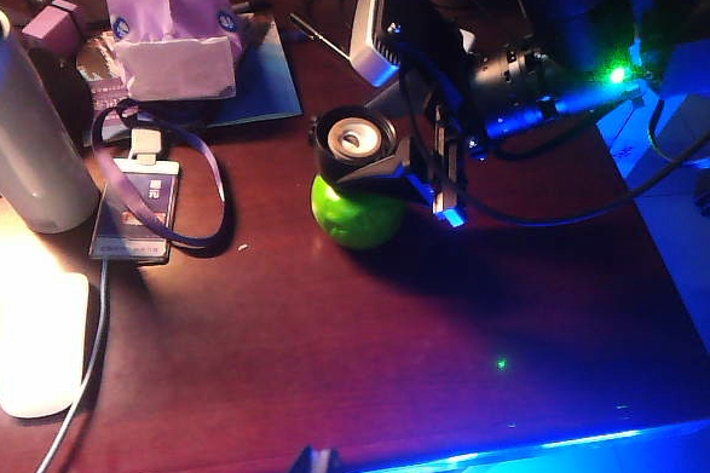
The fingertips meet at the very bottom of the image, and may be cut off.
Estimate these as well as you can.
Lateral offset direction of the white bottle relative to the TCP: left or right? Left
